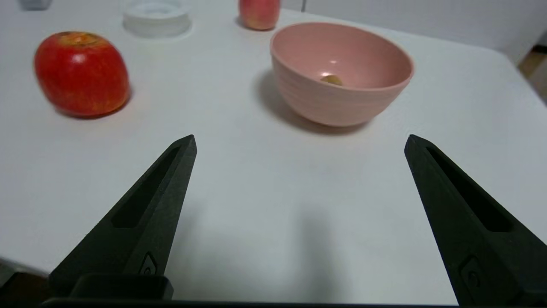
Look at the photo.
- What's the camera depth reading for the pink bowl near (318, 49)? Tell me briefly.
- Close to 351 mm.
- how wide the pink bowl near (318, 49) is? Tell me briefly.
- About 124 mm.
- How far does the apple near (80, 71) lie from the point of view of this shot? Answer in a sentence.
- It's 250 mm away.
- distance from the apple near (80, 71) to the pink bowl near (318, 49)? Tell me briefly.
- Just about 259 mm.
